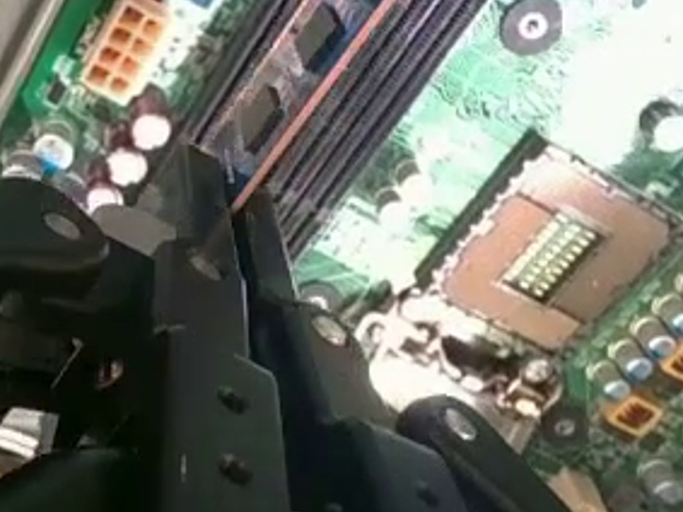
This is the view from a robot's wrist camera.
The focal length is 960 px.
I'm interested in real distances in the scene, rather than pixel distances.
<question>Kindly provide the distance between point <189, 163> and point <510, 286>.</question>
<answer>3.8 inches</answer>
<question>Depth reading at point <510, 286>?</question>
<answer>8.8 inches</answer>
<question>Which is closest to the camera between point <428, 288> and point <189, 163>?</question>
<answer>Point <189, 163></answer>
